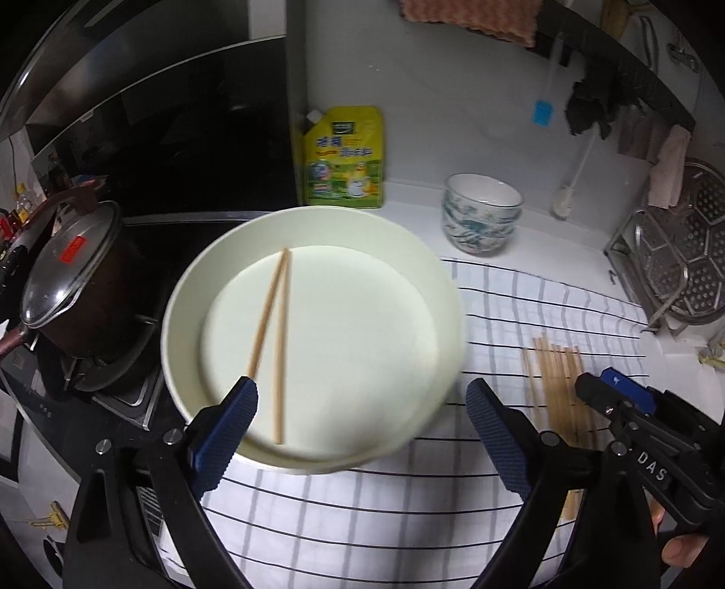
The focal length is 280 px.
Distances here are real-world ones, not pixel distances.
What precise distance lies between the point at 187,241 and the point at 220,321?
8.72 inches

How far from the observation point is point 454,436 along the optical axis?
251 millimetres

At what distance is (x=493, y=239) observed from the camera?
355mm

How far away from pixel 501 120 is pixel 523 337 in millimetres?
336

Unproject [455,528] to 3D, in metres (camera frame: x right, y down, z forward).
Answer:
(0.090, 0.217, 0.192)

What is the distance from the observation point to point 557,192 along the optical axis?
1.310ft

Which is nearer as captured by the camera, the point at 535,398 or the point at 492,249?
the point at 535,398

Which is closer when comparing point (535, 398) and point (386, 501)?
point (386, 501)

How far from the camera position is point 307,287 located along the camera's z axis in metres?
0.324

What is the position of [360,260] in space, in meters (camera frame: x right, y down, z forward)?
(-0.002, -0.056, 0.352)

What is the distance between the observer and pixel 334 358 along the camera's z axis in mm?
275

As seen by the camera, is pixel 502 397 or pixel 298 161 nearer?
pixel 502 397

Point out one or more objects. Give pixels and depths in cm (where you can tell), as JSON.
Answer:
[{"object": "metal dish rack", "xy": [671, 267]}, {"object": "checked cloth", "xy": [521, 308], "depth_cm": 34.8}, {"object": "yellow refill pouch", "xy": [345, 159], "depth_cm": 40.4}, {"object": "white round container", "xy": [399, 272], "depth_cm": 34.2}, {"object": "lidded pot", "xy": [68, 277]}]

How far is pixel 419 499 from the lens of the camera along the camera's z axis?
0.212m

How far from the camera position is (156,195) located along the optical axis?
405mm

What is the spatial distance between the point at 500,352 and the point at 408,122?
36.2 cm

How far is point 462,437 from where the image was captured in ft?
0.821

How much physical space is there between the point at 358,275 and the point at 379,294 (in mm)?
37
